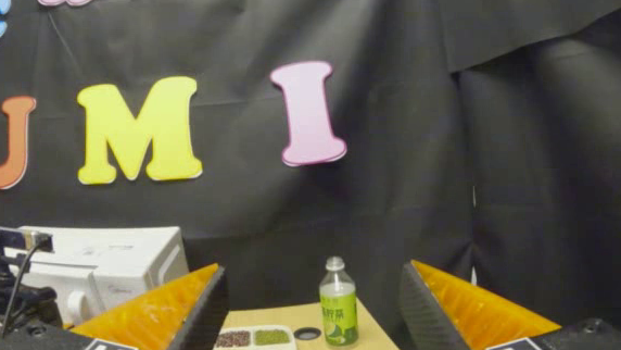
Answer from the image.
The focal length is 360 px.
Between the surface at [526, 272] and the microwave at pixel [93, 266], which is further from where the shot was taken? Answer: surface at [526, 272]
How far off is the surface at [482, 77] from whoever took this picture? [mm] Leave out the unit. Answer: 725
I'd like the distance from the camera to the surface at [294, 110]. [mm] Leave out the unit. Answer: 822
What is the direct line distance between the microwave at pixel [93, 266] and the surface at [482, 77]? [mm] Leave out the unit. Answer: 891
